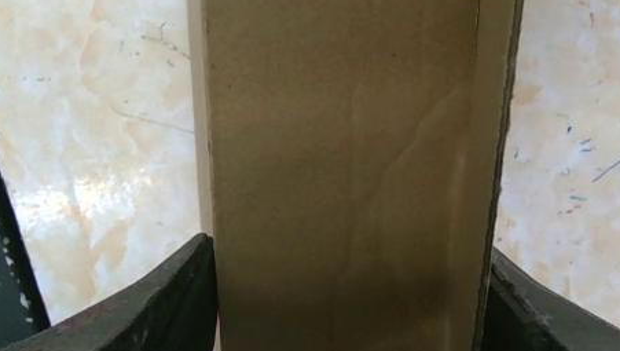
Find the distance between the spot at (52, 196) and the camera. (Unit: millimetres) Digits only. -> 317
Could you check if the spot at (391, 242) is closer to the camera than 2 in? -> No
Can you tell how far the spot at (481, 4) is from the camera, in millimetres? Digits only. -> 119
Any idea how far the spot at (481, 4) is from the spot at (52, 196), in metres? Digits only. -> 0.263
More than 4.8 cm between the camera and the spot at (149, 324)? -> Yes
